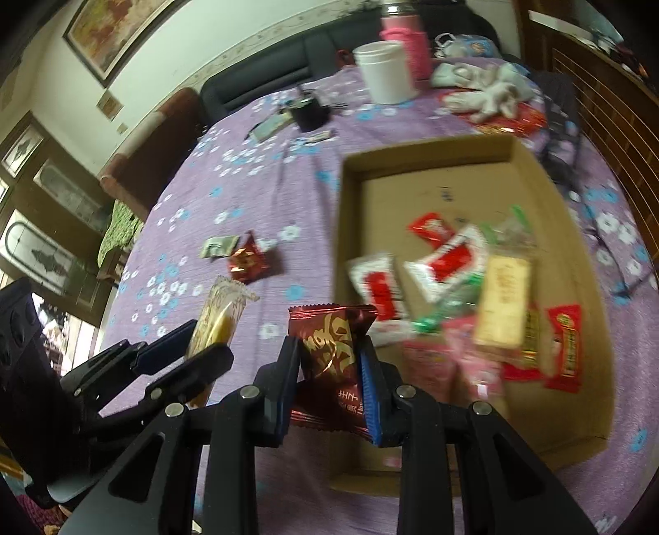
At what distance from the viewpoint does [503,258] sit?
15.3 centimetres

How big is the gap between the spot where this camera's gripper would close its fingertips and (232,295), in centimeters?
6.1

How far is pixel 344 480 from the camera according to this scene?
0.422 ft

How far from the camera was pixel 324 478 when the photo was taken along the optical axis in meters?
0.153

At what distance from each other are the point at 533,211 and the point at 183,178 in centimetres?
68.6

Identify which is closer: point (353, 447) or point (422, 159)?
point (353, 447)

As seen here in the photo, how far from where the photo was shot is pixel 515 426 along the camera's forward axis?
120 mm

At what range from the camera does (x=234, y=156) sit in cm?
46.7

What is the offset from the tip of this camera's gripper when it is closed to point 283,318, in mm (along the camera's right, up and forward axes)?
(-44, -4, 111)

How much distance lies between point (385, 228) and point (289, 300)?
0.117 m

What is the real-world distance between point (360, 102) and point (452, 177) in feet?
0.858

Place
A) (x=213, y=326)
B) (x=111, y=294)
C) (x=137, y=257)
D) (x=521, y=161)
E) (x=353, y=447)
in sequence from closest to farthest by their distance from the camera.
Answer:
(x=213, y=326) < (x=353, y=447) < (x=521, y=161) < (x=137, y=257) < (x=111, y=294)

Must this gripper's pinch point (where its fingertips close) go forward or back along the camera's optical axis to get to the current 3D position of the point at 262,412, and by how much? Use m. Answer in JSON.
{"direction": "back", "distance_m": 0.057}

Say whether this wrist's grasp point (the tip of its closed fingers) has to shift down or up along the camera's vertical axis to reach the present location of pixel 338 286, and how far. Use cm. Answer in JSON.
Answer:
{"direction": "up", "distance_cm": 2.9}

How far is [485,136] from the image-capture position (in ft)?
0.658

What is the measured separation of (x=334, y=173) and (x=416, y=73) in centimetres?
30.0

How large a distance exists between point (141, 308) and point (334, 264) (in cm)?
37.2

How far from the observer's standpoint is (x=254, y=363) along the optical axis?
9.04 inches

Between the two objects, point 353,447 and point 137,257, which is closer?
point 353,447

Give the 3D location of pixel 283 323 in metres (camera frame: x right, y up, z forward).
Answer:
(-0.043, -0.045, 0.238)

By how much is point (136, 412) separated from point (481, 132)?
0.411 meters

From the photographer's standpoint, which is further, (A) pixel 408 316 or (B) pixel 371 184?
(B) pixel 371 184

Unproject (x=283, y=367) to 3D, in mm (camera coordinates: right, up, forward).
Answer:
(-17, -36, 94)

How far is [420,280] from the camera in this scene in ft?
0.627

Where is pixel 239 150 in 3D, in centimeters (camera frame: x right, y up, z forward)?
(-18.9, 27.0, 47.2)

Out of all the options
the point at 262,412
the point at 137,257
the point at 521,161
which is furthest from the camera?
the point at 137,257

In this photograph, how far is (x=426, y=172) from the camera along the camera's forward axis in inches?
9.84
